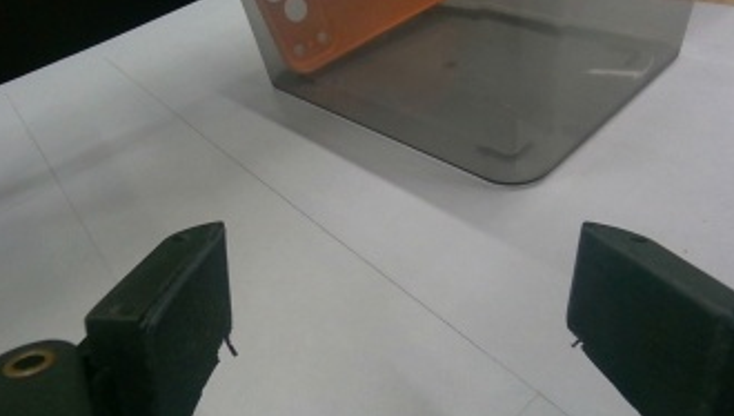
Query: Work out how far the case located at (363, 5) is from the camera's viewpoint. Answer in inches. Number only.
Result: 9.0
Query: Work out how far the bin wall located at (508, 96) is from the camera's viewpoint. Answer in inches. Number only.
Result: 8.0
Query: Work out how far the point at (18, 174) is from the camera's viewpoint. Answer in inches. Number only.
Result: 13.0
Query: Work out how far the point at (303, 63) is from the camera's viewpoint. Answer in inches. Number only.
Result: 11.9
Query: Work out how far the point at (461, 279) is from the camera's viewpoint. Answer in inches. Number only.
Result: 7.8
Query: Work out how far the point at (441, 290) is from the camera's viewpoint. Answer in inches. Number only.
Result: 7.7
